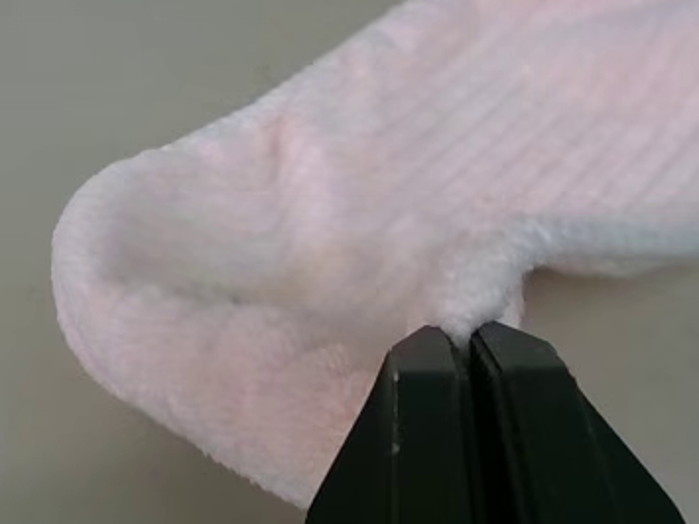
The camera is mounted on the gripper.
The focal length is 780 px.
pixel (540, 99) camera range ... 195mm.
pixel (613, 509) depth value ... 62mm.
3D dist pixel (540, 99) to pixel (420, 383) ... 136mm.
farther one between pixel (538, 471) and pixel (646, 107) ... Pixel (646, 107).
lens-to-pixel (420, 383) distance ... 76mm.
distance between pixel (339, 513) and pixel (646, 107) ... 150mm.
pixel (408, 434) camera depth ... 69mm.
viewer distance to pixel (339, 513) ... 64mm.
